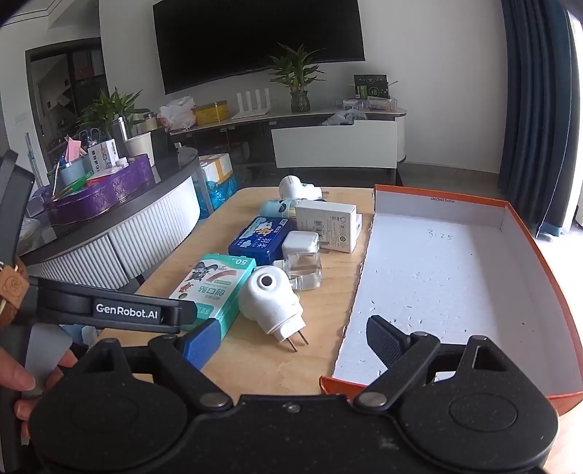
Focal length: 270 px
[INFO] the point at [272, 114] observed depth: 132 cm
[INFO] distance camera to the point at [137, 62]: 141 cm
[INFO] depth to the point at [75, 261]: 45 cm
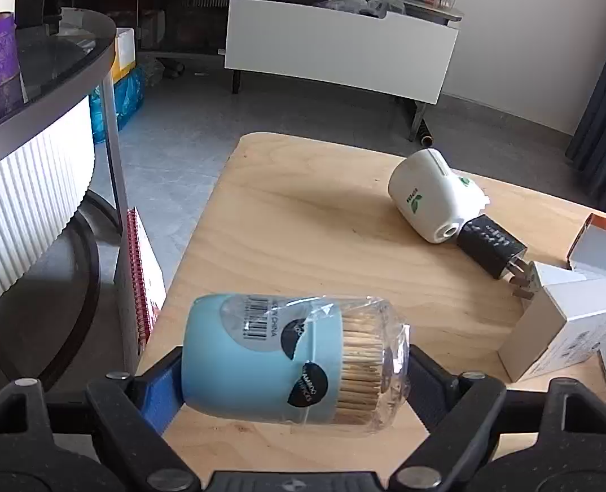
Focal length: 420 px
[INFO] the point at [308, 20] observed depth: 91 cm
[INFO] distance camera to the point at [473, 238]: 28 cm
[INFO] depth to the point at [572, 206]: 37 cm
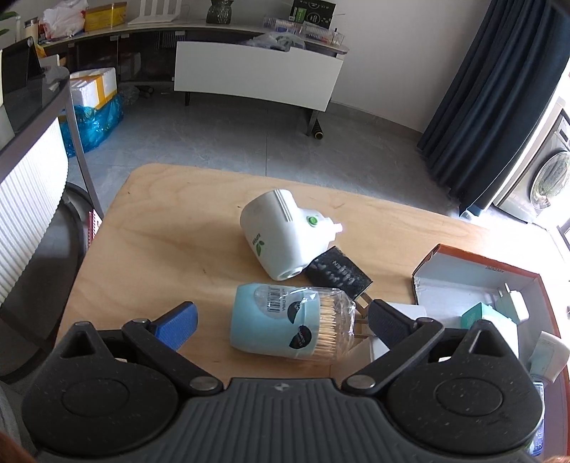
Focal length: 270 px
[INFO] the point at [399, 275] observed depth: 23 cm
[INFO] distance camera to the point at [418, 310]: 18 cm
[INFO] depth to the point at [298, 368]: 16 cm
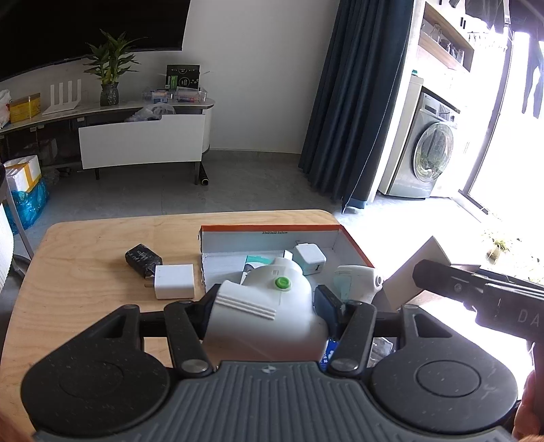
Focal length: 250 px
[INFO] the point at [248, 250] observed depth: 36 cm
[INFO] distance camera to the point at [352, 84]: 107 cm
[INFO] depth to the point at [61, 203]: 92 cm
